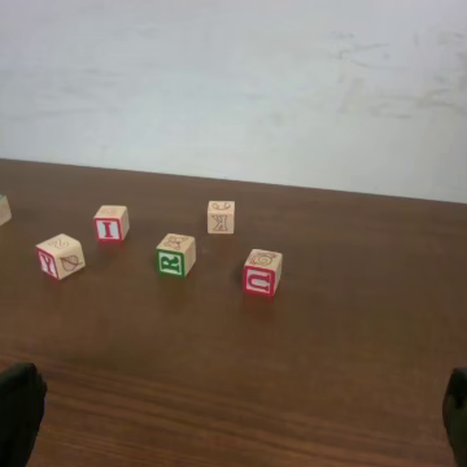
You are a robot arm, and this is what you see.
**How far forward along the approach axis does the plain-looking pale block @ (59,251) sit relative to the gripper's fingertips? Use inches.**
Roughly 11.2 inches ahead of the tips.

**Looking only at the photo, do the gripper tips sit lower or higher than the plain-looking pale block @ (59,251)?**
The gripper tips are lower in the photo.

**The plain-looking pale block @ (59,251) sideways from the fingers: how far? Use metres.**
0.176 metres to the left, approximately.

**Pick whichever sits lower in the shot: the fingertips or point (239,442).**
In the shot, point (239,442) appears lower than the fingertips.

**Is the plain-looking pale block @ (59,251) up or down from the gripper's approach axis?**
Go down.

